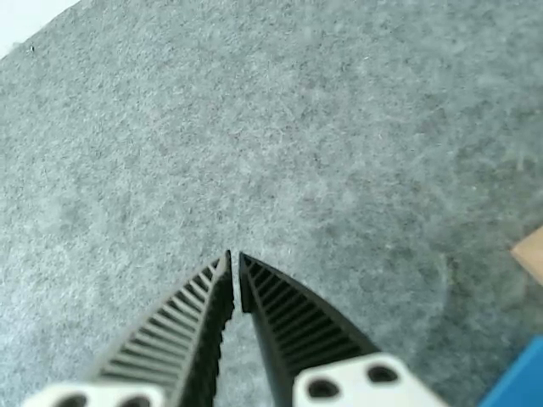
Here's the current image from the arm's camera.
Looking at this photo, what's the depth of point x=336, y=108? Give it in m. 0.188
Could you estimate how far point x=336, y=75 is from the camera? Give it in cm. 19.3
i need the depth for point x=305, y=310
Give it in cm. 9.8
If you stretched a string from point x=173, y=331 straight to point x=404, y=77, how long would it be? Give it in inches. 6.1
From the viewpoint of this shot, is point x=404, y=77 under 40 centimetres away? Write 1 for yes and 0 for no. 1
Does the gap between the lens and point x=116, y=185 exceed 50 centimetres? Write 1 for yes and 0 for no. 0
